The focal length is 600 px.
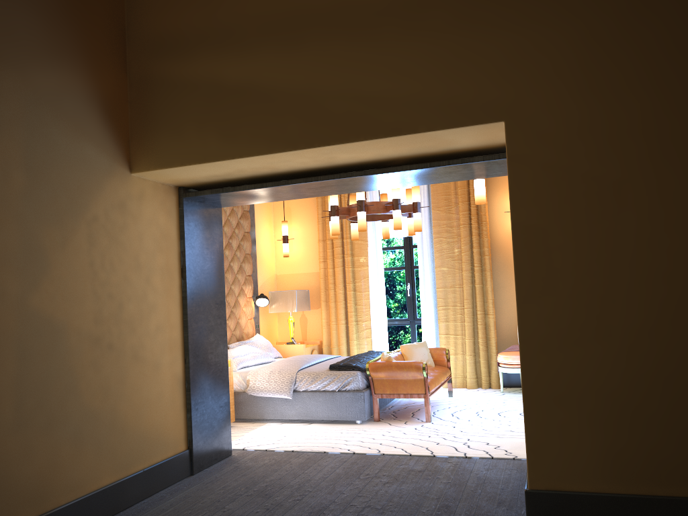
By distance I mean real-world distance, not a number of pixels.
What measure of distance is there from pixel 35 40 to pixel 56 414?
2116 mm

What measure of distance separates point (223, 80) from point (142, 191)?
98 cm

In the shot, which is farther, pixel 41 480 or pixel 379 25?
pixel 379 25

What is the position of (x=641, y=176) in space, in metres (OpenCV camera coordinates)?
(1.53, -0.48, 3.07)

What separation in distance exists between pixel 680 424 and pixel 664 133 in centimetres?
147

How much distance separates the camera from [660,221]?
3.03 m

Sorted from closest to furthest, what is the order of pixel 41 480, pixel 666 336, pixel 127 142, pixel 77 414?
1. pixel 666 336
2. pixel 41 480
3. pixel 77 414
4. pixel 127 142

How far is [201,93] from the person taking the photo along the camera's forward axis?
3.93 m

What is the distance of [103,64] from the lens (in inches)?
153

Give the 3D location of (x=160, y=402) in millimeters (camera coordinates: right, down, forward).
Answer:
(-1301, 935, 4234)

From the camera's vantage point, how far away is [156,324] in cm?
425

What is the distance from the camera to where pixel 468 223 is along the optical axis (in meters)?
7.88

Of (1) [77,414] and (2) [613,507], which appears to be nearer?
(2) [613,507]

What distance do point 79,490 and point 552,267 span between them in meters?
2.97

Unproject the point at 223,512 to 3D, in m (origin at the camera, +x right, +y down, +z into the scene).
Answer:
(-0.74, 1.48, 3.66)

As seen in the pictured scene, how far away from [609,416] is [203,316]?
9.94 feet

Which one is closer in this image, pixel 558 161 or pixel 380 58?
pixel 558 161

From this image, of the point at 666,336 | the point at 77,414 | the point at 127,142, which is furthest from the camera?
the point at 127,142

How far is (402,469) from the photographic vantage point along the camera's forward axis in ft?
14.3

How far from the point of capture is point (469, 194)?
7918 millimetres

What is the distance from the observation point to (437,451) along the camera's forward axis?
4764 mm

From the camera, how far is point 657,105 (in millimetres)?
3052

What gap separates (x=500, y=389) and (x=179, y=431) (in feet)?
15.0
